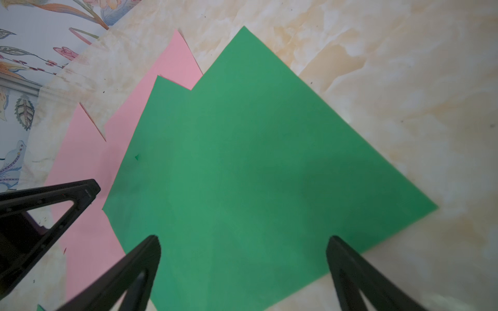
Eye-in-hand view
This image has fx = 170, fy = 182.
L/R offset to the green paper located at (253,176) from the tips? (in mm) -> Right 7 millimetres
How deep is the pink paper located at (89,158) relative to the fingertips, in the gripper's pointing direction? (in mm) -> Around 188 millimetres
How big is the sideways gap from the hand to the pink paper located at (89,158), and which way? (in mm) -> Left 259 millimetres
